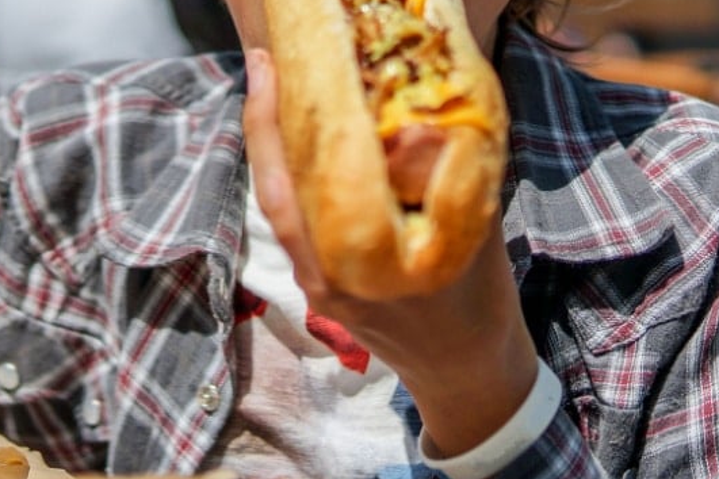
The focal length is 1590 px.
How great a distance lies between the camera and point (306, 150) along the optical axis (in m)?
1.16

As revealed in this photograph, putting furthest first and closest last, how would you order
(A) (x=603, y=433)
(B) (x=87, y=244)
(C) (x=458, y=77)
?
(B) (x=87, y=244), (A) (x=603, y=433), (C) (x=458, y=77)

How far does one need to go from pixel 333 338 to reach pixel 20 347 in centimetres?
41

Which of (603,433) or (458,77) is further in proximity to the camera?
(603,433)

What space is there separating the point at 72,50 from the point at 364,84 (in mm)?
2506

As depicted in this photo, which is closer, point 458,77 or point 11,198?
point 458,77

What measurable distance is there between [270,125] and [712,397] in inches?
21.2

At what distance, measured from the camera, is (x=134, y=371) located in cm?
173

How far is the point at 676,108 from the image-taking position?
1768 millimetres

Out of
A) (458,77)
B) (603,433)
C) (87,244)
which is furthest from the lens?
(87,244)

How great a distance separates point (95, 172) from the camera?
6.10 ft

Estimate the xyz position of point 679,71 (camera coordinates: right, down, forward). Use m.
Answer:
(1.03, -0.55, 5.22)

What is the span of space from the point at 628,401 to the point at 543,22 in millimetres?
773

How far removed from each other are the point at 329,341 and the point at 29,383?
0.40 meters

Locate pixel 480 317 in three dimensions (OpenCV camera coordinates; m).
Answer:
(0.09, 0.06, 1.19)

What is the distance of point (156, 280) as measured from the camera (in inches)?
68.2

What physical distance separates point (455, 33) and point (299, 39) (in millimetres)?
125

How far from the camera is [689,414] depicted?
151 cm

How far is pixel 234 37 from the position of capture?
8.53 feet

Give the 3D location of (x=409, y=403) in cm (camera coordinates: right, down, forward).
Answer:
(5, 17, 166)

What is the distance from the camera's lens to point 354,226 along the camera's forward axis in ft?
3.64

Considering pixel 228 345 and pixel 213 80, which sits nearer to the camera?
pixel 228 345

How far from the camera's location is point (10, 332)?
1861 millimetres
